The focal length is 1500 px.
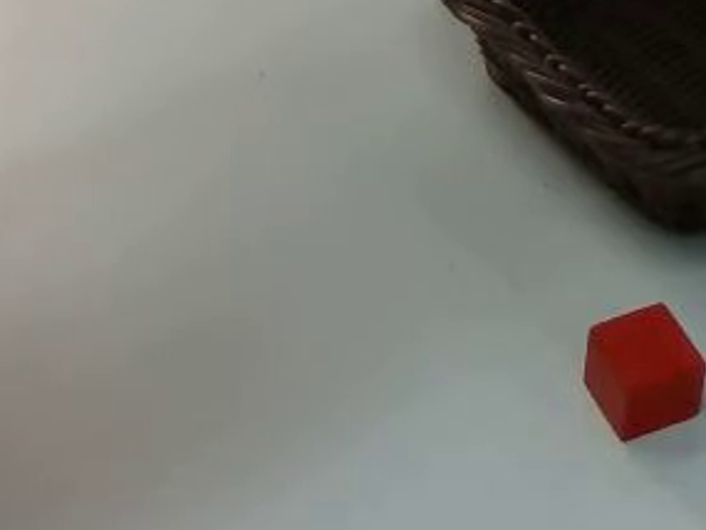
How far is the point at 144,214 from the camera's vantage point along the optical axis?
0.580m

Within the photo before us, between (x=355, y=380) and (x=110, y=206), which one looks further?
(x=110, y=206)

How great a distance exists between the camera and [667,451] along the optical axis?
48.0 cm

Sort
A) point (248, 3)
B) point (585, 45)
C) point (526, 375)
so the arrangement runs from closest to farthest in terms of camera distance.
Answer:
point (526, 375) < point (585, 45) < point (248, 3)

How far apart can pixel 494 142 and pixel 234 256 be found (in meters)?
0.115

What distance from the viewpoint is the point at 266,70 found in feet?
2.094

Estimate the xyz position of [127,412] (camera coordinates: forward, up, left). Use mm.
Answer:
(509, -49, 75)

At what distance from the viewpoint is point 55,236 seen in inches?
22.60

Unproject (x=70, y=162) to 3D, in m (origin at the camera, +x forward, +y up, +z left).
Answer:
(0.604, 0.039, 0.109)

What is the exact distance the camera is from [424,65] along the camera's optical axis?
2.081 feet

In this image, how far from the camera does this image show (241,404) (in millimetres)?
508

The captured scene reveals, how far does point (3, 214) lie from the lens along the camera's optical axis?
585 mm

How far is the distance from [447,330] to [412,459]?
5.8 centimetres

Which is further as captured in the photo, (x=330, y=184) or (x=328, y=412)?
(x=330, y=184)

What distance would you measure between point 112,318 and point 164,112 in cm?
11.4

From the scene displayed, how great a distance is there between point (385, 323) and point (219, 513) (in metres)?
0.096

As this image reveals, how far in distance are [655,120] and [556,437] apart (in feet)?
0.511

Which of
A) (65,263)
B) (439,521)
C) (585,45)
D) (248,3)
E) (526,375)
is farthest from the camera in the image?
(248,3)

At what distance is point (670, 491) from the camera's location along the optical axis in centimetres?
46.9

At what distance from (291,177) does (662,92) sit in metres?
0.149

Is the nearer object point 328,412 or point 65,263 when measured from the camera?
point 328,412

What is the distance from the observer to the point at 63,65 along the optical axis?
0.649 meters

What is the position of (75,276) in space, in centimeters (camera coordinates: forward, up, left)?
(55.8, -0.5, 10.0)
